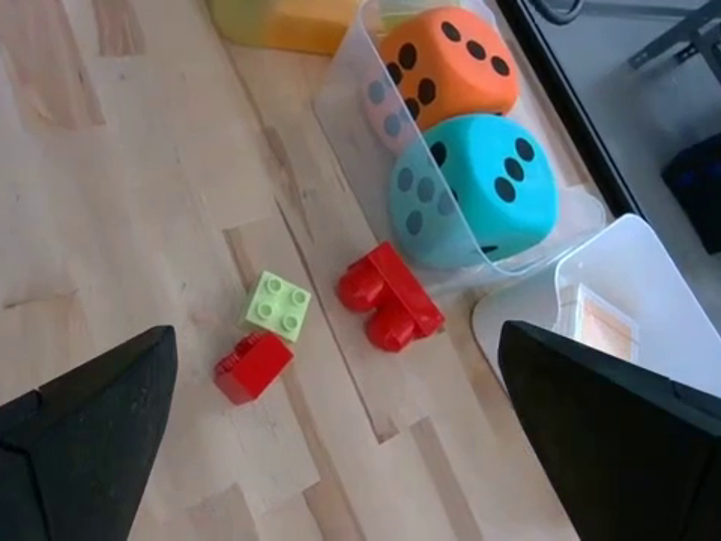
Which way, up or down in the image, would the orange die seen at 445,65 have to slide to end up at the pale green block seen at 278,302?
Down
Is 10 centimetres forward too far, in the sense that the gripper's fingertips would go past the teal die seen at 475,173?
No
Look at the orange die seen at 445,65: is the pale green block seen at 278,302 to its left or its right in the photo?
Left
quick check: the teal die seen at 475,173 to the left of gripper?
No
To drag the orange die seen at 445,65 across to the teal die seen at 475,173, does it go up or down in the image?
Down
